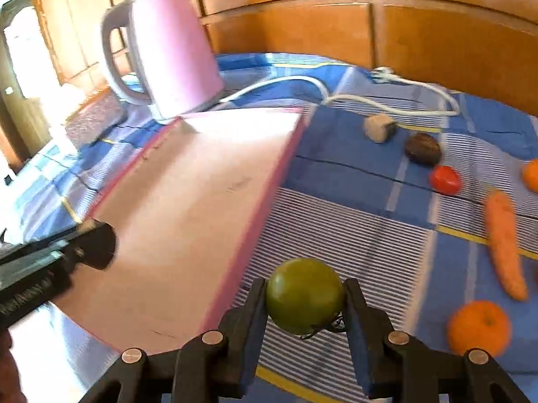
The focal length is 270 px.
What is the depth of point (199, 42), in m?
0.357
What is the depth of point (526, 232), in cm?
18.8
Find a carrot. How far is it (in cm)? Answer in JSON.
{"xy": [504, 245], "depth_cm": 16.7}
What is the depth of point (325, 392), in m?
0.131
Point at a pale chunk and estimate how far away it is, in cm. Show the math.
Pixel: (379, 127)
Edges: (368, 116), (389, 137)
Span in the image = sqrt((389 - 368)^2 + (137 - 116)^2) = 30 px
Real span: about 3.3 cm
Distance = focal length * real span / span in the image = 270 * 3.3 / 30 = 29.7 cm
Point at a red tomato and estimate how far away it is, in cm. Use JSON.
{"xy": [445, 180], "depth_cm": 22.5}
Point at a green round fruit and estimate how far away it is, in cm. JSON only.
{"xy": [305, 296], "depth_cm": 10.1}
